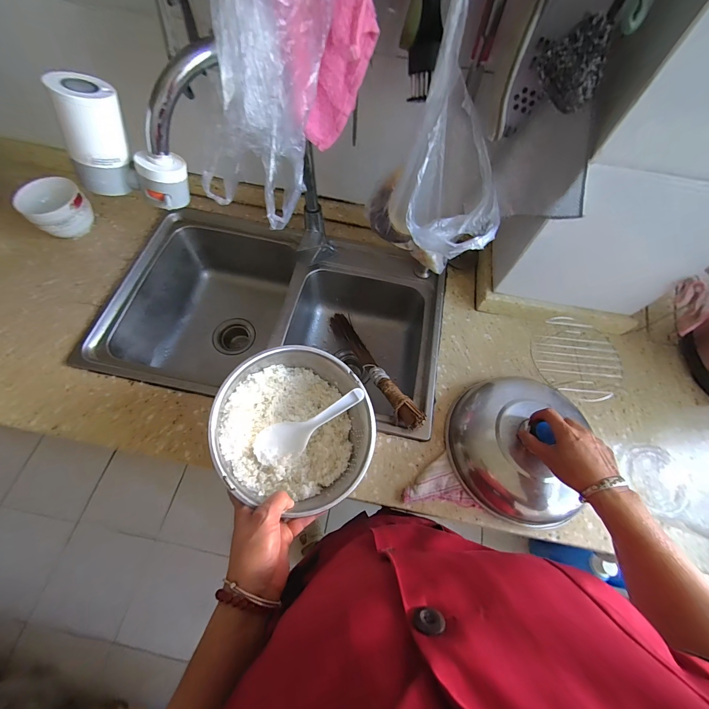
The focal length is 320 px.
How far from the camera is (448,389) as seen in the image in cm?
61.9

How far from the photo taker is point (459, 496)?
1.753 feet

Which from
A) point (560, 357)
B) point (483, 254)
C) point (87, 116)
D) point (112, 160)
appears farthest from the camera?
point (483, 254)

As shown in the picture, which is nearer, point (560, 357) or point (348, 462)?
point (348, 462)

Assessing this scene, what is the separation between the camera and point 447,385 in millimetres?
622

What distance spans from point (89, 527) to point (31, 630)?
31.6 cm

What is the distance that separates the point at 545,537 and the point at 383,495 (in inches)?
10.82

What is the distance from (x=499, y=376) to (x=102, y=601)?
1.568m

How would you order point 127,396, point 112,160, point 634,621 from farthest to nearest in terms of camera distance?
point 127,396 → point 112,160 → point 634,621

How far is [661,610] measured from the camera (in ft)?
1.049

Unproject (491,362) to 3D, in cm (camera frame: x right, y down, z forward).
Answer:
(28.3, 1.6, 65.4)

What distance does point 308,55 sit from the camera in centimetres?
32.8

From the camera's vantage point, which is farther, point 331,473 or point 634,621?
point 331,473

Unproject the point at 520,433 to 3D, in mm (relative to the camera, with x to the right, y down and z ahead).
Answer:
(269, 127, 515)

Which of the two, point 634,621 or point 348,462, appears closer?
point 634,621

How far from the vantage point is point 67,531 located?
4.074 ft

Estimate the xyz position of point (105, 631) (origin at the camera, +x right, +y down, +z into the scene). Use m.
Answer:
(-0.861, 0.956, 1.097)

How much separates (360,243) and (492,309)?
0.340 metres

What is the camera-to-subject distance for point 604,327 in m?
0.685

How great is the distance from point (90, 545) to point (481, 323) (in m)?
1.630

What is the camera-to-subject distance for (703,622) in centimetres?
30.3

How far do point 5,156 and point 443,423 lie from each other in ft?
4.172

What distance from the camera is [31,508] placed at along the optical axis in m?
1.258
